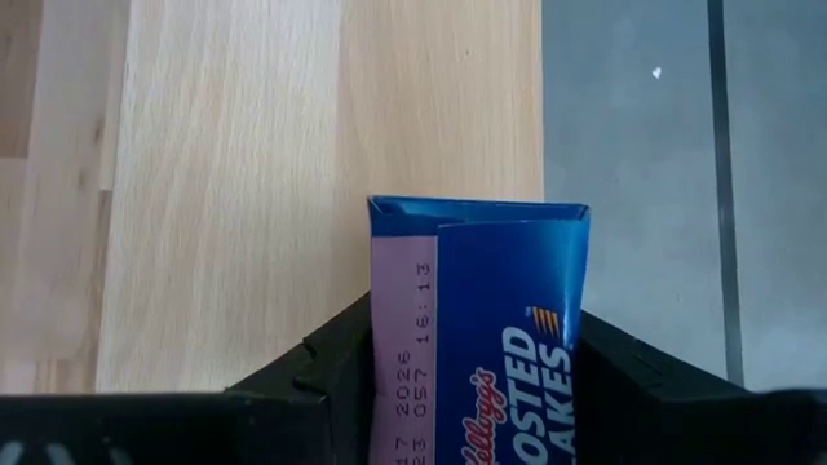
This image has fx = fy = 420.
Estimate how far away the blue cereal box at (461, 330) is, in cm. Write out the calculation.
Actual size ≈ 3.5 cm
Endpoints: (372, 330), (578, 330)
Apparent size = 578 - 372 = 206 px
Depth = focal length · actual size / apparent size = 420 · 3.5 / 206 = 7.1 cm
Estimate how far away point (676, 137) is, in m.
1.473
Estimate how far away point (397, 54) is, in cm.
20.4
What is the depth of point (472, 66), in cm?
21.3
